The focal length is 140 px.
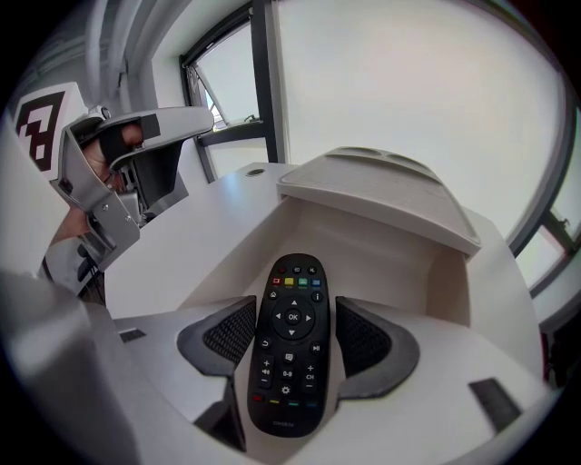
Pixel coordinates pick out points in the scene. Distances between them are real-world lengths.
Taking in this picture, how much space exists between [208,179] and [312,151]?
1130mm

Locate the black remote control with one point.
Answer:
[289, 382]

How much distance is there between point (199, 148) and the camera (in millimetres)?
1039

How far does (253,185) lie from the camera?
1.120 ft

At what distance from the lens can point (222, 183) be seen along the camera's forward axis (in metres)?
0.37

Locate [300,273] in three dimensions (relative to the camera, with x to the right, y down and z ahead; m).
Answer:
(0.006, 0.036, 0.111)

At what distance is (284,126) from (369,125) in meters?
0.46

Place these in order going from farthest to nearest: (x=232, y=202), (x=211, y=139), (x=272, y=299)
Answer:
(x=211, y=139) → (x=232, y=202) → (x=272, y=299)

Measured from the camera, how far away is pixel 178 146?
0.333 feet

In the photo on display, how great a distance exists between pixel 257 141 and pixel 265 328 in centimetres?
102.5

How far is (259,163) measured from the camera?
1.671 ft

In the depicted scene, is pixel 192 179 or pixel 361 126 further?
pixel 192 179

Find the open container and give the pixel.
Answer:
(389, 264)

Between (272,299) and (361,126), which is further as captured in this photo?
(361,126)

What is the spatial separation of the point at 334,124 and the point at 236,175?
0.55m

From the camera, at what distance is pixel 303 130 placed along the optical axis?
658 millimetres

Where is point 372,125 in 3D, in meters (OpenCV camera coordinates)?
(0.367, -0.486, 0.486)

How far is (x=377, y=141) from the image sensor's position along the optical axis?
520mm

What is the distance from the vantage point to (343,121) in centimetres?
53.6
